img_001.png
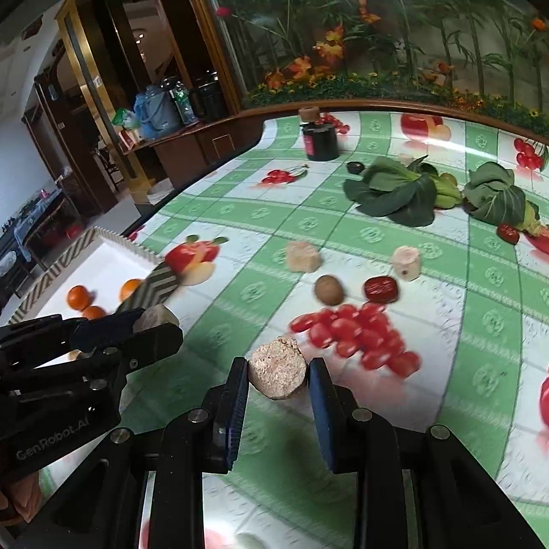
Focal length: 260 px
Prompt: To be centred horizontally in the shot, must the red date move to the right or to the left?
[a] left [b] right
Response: [a]

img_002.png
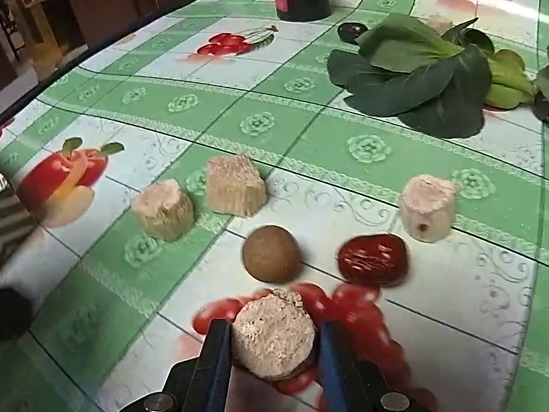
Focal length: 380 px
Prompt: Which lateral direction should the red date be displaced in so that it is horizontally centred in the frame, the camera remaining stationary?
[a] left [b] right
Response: [a]

